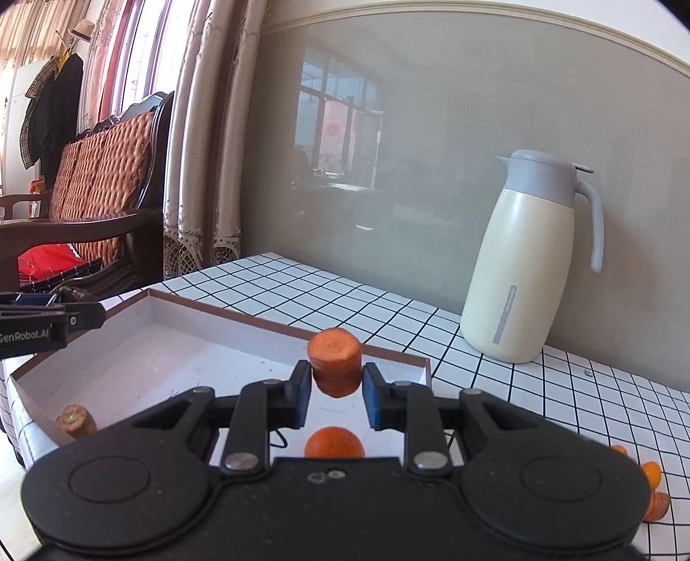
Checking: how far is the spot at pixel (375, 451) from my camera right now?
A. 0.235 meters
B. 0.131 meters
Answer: A
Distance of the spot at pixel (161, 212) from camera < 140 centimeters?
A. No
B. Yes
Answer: B
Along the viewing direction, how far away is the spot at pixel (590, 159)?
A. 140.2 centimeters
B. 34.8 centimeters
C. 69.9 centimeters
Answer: B
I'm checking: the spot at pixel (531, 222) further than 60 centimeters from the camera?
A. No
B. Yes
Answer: A
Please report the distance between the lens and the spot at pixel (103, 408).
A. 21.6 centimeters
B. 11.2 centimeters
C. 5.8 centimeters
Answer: A
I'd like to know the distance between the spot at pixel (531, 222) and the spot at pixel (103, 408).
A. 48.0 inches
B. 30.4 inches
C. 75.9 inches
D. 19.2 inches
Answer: D
